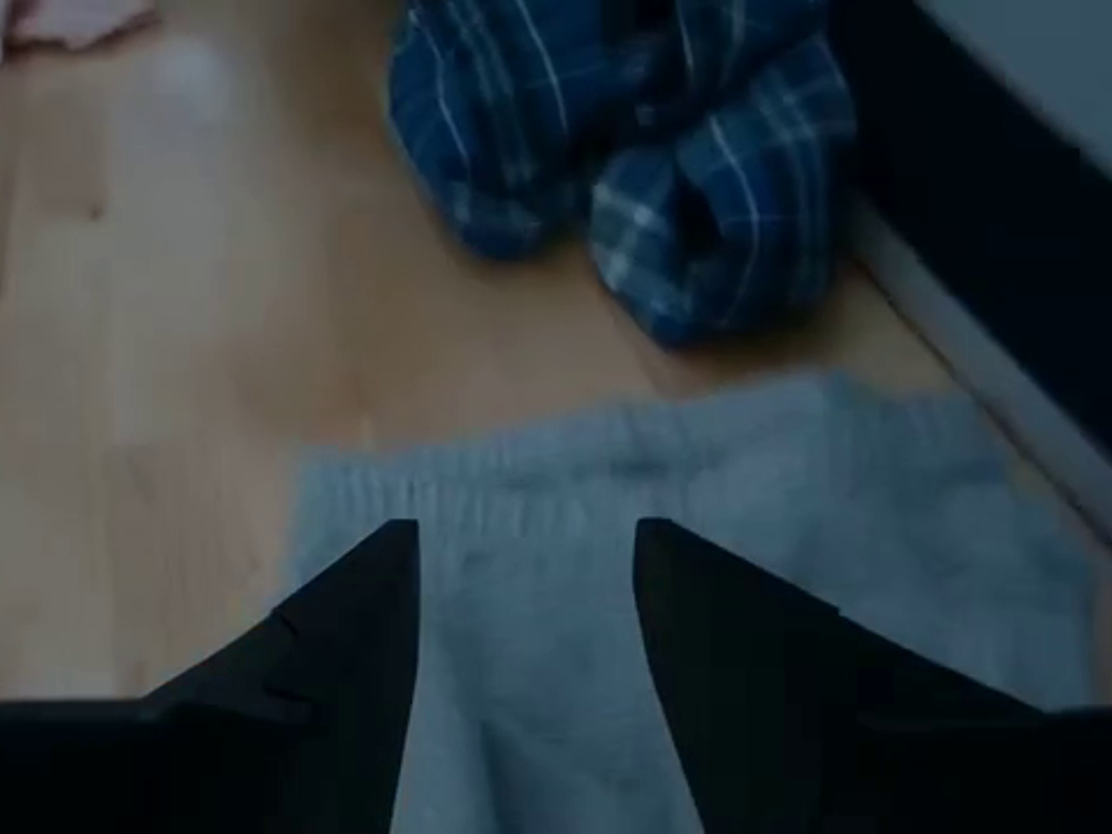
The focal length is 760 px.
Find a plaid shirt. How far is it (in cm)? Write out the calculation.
Pixel: (642, 119)
Edges: (420, 172), (835, 172)
Apparent span = 835 - 420 = 415 px
Physical span ≈ 13.3 cm
Depth = focal length * physical span / apparent span = 760 * 13.3 / 415 = 24.4 cm
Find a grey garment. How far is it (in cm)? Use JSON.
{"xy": [844, 483], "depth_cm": 20.2}
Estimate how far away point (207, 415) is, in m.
0.251
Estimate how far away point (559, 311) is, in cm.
26.3
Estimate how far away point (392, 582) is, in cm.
8.3
